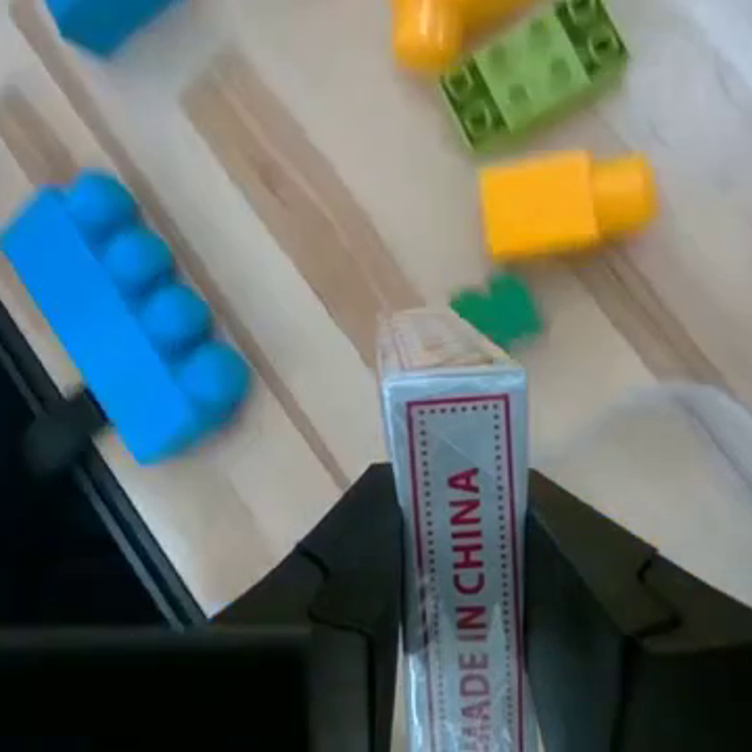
The yellow-orange block at column 562, row 199 — how long is it? In cm, please. Answer in a sentence. -> From one end to the other, the yellow-orange block at column 562, row 199 is roughly 5.8 centimetres.
Hey, how wide's the yellow-orange block at column 562, row 199? In cm, please. Answer in a sentence. -> Width-wise, the yellow-orange block at column 562, row 199 comes in at 3.3 centimetres.
Distance of the green brick at column 539, row 72 relative to the yellow-orange block at column 562, row 199? In cm, please. Answer in a sentence. -> The distance separating the yellow-orange block at column 562, row 199 and the green brick at column 539, row 72 is roughly 4.9 centimetres.
